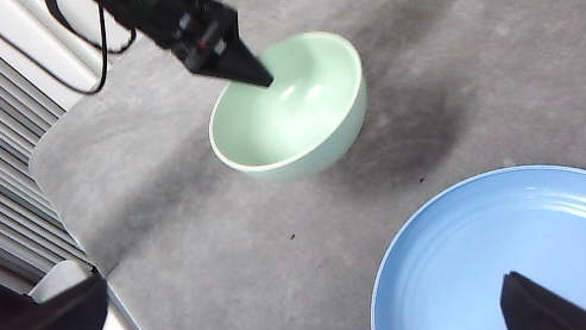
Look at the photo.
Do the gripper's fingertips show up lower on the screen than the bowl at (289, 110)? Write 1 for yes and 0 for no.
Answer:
1.
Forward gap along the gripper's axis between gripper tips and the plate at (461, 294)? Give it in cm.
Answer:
That'd be 20.4 cm.
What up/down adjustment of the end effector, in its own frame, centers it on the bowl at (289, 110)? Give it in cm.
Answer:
The TCP, moving up or down in the gripper's frame to center on the bowl at (289, 110), needs to go 5.6 cm down.
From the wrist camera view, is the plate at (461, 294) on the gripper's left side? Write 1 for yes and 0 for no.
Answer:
0
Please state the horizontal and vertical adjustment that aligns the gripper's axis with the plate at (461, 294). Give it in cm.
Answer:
The gripper should go 10.7 cm right and 14.5 cm down.
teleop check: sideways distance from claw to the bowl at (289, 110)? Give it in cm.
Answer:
Roughly 1.3 cm left for the bowl at (289, 110).
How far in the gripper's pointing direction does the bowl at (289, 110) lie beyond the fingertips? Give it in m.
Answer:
About 0.352 m.
